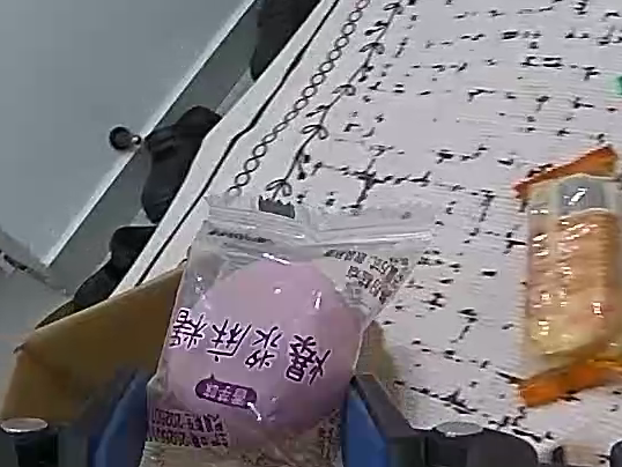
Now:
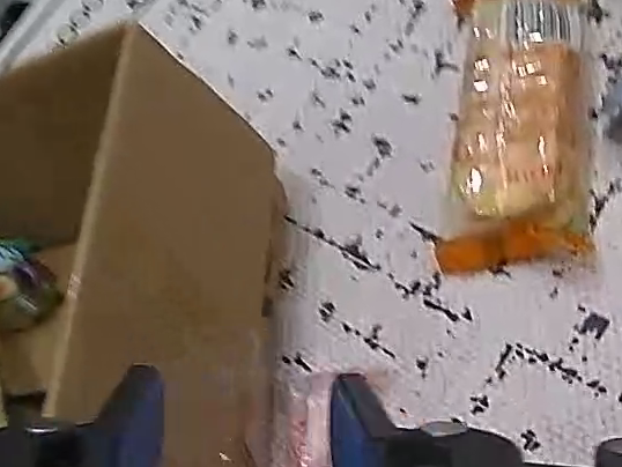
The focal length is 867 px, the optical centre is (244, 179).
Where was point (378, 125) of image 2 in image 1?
[465, 298]
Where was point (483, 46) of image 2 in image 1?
[540, 221]
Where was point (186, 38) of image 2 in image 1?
hidden
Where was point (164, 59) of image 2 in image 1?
hidden
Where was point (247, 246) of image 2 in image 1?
hidden
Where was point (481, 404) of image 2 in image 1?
out of view
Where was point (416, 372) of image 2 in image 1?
out of view
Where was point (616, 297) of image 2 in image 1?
out of view
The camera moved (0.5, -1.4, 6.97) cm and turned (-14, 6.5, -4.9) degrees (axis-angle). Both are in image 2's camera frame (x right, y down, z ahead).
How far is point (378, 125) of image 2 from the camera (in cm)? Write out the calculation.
In image 1: (465, 298)
Lens distortion: too large to triangulate
Depth ≈ 31.2 cm
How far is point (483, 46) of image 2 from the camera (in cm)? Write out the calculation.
In image 1: (540, 221)
Lens distortion: too large to triangulate
Depth ≈ 26.9 cm
